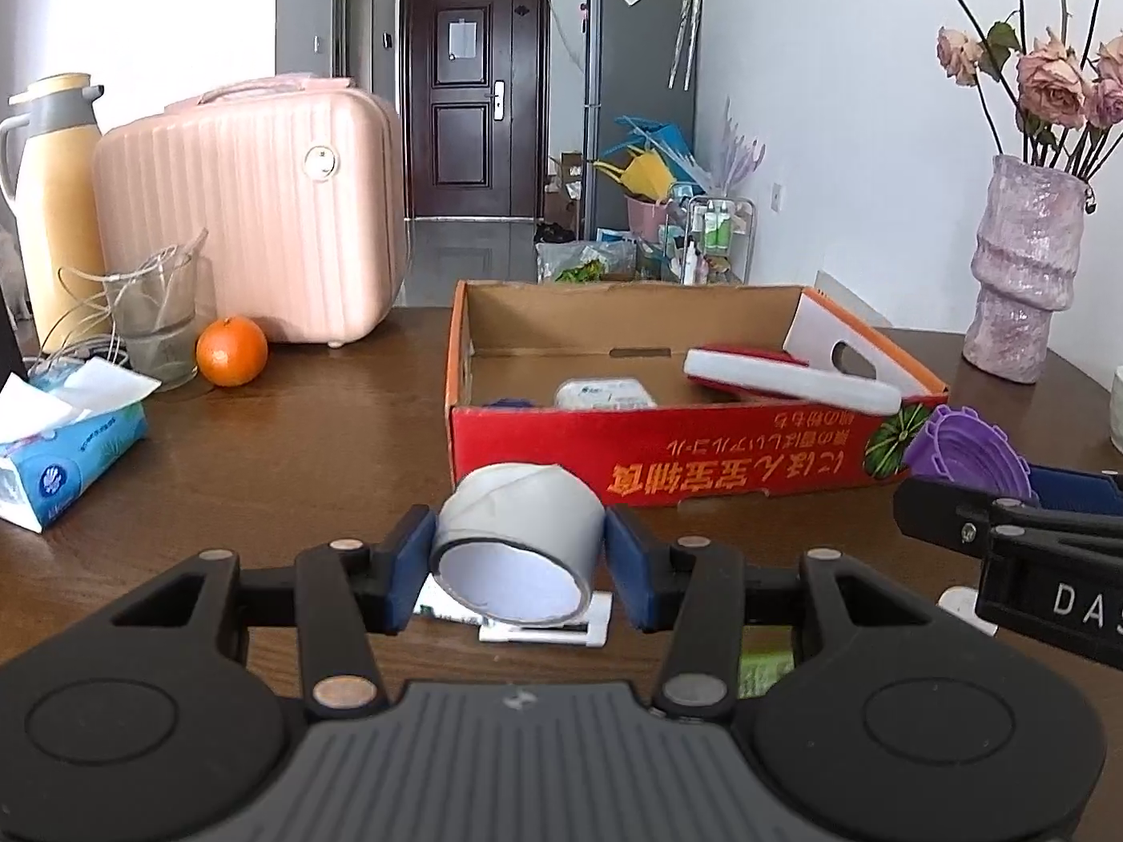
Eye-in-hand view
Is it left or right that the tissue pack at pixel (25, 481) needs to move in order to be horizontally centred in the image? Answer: right
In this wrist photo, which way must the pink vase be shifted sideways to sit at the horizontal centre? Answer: left
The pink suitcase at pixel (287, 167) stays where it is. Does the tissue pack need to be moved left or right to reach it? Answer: right
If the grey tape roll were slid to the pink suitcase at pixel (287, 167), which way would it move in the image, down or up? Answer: up
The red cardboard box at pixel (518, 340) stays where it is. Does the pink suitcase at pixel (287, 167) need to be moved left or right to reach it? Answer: right
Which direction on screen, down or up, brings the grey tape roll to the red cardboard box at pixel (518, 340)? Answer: up
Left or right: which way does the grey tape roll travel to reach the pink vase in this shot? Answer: right
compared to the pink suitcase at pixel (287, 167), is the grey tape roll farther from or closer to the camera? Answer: closer
